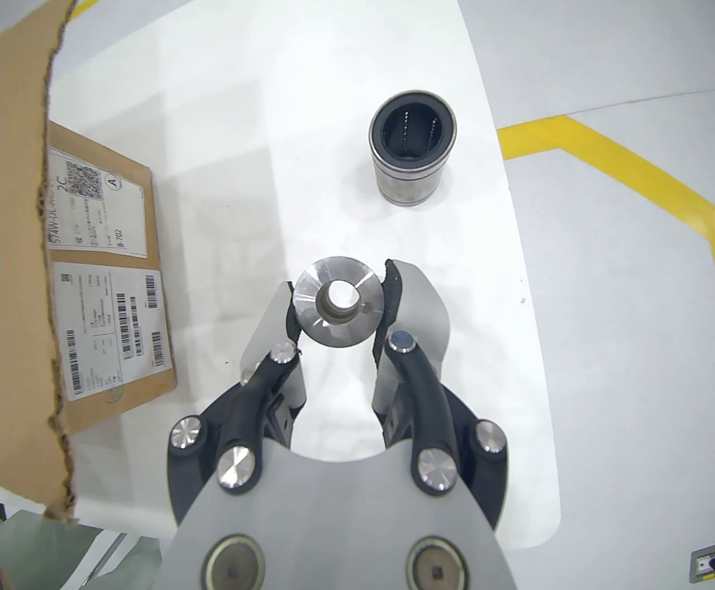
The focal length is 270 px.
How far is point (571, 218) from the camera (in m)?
0.677
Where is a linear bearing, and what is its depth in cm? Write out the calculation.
Position in the image: (413, 167)
Endpoints: (368, 131), (445, 161)
Apparent span = √((445 - 368)² + (161 - 131)²) = 83 px
True span ≈ 5.0 cm
Distance from the camera = focal length · true span / apparent span = 270 · 5.0 / 83 = 16.3 cm
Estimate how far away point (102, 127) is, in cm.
29.6
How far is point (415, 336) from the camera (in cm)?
8.7
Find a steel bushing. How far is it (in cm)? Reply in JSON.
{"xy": [360, 281], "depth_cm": 10.7}
